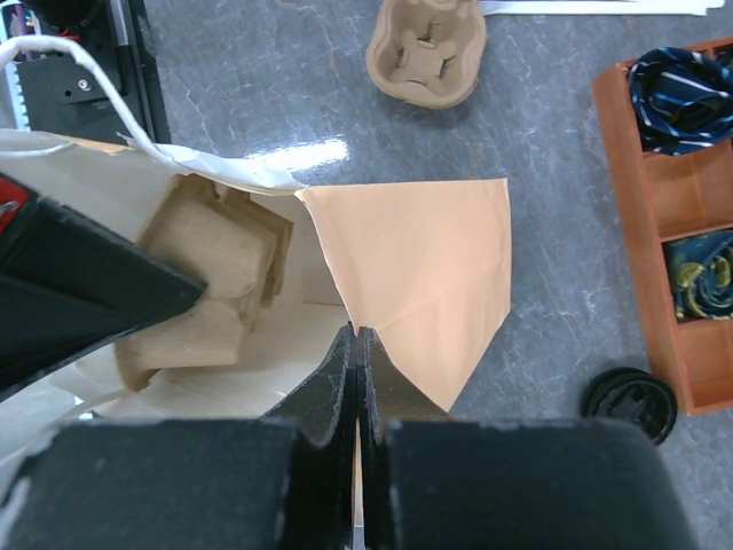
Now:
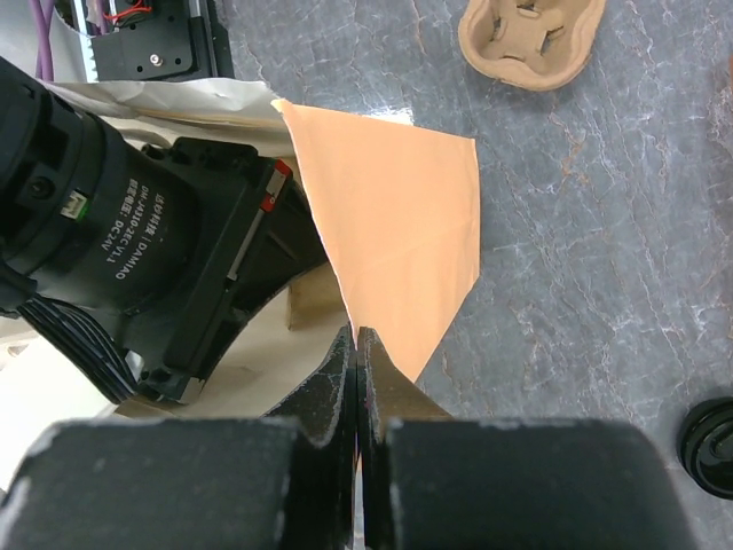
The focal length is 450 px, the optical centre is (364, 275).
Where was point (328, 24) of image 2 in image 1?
[250, 53]
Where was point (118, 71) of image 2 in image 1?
[45, 95]
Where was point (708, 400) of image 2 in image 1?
[603, 372]
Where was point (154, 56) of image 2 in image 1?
[82, 82]
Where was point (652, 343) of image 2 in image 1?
[553, 326]
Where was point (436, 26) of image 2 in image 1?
[349, 55]
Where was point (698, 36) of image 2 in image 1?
[565, 64]
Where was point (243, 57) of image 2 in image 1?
[171, 83]
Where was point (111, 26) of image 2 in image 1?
[37, 53]
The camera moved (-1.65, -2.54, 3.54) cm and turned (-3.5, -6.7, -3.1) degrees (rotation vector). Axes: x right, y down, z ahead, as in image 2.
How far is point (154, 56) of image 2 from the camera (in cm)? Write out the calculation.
Same point in image 1: (82, 82)
Lens distortion: small
Without the rotation = (82, 82) rotated by (3.5, 6.7, 3.1) degrees = (155, 49)
Parallax in y = 49 - 56 = -7 px, too small to triangulate
Depth ≈ 43.1 cm
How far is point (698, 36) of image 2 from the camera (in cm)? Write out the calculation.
Same point in image 1: (565, 64)
Lens distortion: small
Without the rotation = (565, 64) rotated by (3.5, 6.7, 3.1) degrees = (653, 28)
Parallax in x = 653 - 698 = -45 px
Pixels from centre = 653 - 364 = 289 px
Depth = (focal length * move right - pixels from centre * move ahead) / parallax = (450 * (-1.65) - 289 * 3.54) / (-45) = (-742.5 - 1023.06) / (-45) = -1765.56 / (-45) = 39.2 cm
